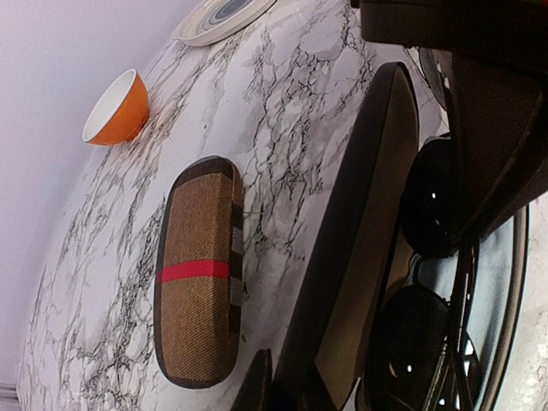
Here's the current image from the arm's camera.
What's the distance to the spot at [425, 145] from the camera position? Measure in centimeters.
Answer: Approximately 12.3 centimeters.
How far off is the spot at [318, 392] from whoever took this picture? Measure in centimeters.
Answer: The depth is 6.6 centimeters.
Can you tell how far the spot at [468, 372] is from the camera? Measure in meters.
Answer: Roughly 0.092 meters from the viewpoint.
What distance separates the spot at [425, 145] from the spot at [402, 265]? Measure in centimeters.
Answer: I'd say 5.7 centimeters.
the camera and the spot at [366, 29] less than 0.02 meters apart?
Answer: nope
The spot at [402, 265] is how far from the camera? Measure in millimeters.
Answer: About 122 millimeters.
